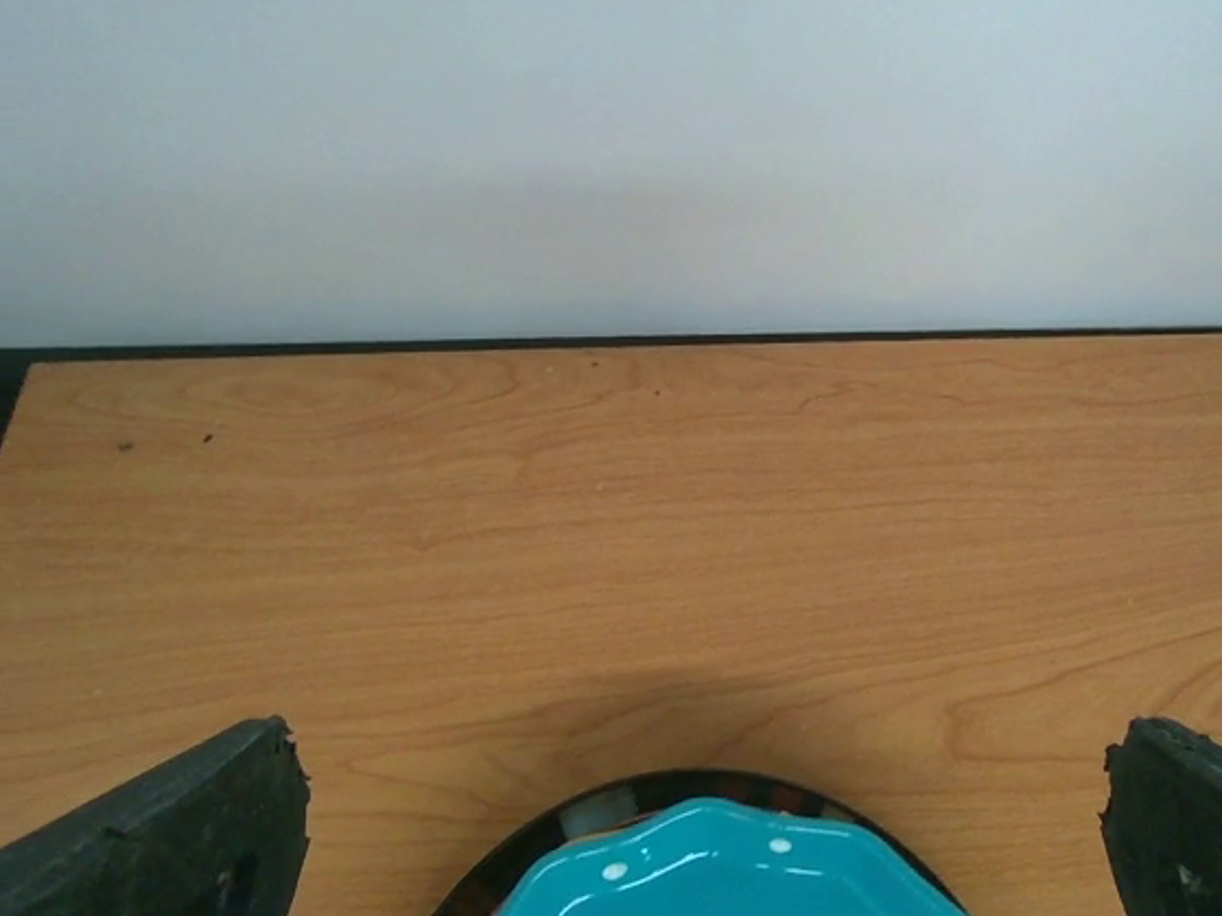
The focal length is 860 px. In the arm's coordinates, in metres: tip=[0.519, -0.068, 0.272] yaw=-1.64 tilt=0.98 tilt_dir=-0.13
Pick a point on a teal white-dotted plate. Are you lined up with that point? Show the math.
Teal white-dotted plate: at (731, 893)
Where the gripper would land if lowered straight down: (658, 900)
Error right in the picture ≈ 0.023 m
Error up in the picture ≈ 0.003 m
Picture right, in the arm's axes = (cos(yaw), sin(yaw)) = (cos(-1.64), sin(-1.64)) = (-0.069, -0.998)
Picture up, in the arm's axes = (-sin(yaw), cos(yaw)) = (0.998, -0.069)
Move = error right * picture right + error up * picture up = 0.023 * (-0.069, -0.998) + 0.003 * (0.998, -0.069) = (0.001, -0.023) m
Goal = tip + move = (0.519, -0.068) + (0.001, -0.023) = (0.520, -0.091) m
Length of the move = sqrt(0.001^2 + (-0.023)^2) = 0.023 m
Lined up (within 0.02 m)? 0.023 >= 0.02, so no
